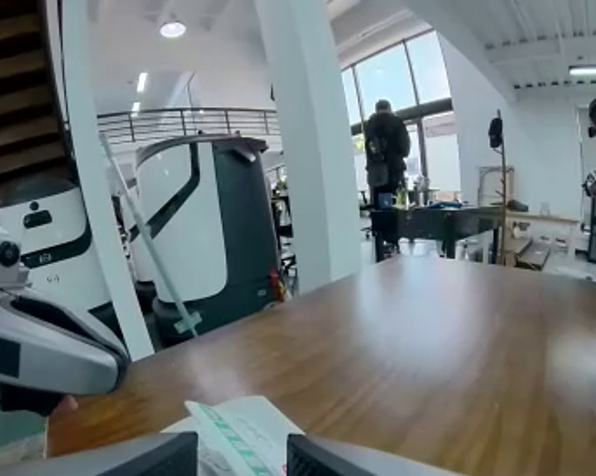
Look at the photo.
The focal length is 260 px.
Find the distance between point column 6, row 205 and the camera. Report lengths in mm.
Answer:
957mm.
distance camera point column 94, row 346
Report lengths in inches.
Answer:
3.8in.
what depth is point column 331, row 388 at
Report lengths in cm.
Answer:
25.9cm.
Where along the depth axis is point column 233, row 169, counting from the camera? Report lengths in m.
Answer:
1.361m.
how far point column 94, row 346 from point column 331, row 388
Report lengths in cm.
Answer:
24.3cm.
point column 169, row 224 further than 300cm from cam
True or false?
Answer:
False.
